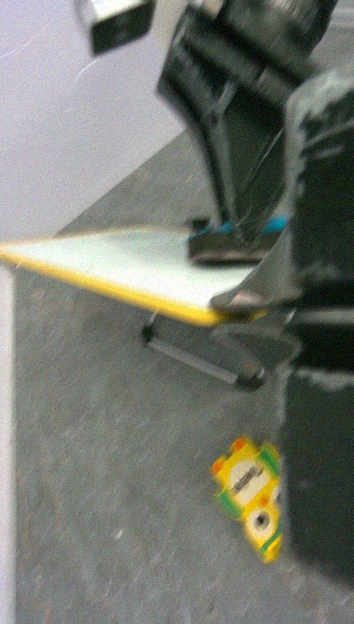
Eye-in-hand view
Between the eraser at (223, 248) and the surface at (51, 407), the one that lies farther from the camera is the surface at (51, 407).
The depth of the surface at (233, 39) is 17.2 centimetres.
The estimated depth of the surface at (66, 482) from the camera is 33.4 centimetres.
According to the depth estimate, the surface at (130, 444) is 31.9 centimetres from the camera.
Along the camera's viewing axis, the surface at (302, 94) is 3.2 centimetres out.
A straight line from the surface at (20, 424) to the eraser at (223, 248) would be 35.5 centimetres long.
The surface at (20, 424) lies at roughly 41.2 centimetres from the camera.
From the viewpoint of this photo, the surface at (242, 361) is 30.4 centimetres away.
